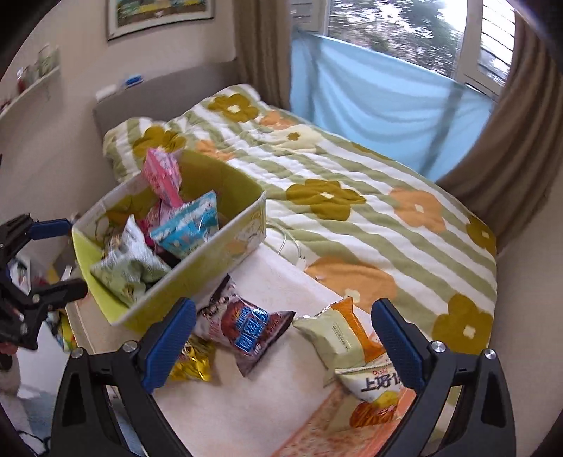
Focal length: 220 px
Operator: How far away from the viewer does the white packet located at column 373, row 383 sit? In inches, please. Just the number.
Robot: 7.6
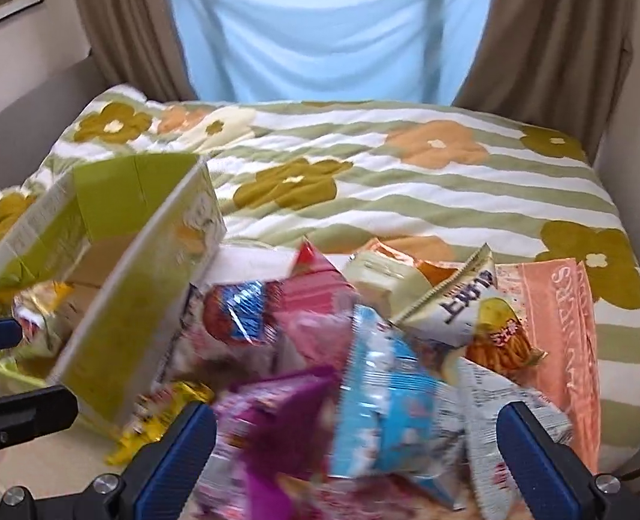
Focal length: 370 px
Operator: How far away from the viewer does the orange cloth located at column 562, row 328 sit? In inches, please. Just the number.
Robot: 11.7
